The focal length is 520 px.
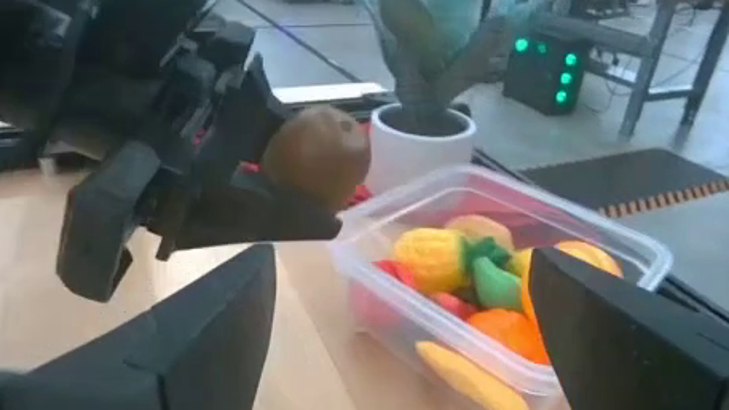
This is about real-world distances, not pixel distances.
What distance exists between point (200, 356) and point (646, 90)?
11.240ft

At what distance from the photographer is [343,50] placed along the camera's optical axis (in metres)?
4.02

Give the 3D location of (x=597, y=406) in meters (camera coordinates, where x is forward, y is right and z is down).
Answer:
(0.085, 0.038, 0.032)

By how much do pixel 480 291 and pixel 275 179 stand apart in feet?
0.55

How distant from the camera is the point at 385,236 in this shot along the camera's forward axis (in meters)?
0.36

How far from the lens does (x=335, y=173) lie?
24.2 cm

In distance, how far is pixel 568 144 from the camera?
2881 mm

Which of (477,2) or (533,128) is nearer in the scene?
(477,2)

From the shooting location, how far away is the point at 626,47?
2994 millimetres

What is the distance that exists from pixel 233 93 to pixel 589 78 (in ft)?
12.24

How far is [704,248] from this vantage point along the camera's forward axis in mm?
2050

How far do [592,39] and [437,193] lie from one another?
10.340 feet

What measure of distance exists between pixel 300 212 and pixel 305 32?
445.7 centimetres

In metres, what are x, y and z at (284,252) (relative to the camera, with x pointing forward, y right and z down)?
(0.417, -0.064, 0.038)

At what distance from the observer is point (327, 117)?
24.9 centimetres

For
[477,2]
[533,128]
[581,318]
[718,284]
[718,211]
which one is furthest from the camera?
[533,128]

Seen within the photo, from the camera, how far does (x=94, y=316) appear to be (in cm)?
33.9

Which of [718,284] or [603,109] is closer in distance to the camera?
[718,284]

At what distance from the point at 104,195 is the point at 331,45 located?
4118 mm

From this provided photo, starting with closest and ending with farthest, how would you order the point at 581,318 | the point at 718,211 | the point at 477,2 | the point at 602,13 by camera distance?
the point at 581,318 → the point at 477,2 → the point at 718,211 → the point at 602,13

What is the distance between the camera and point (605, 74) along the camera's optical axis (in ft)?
10.81

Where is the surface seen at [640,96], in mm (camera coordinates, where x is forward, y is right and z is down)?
(3007, 1607, -633)

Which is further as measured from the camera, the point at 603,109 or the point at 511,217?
the point at 603,109
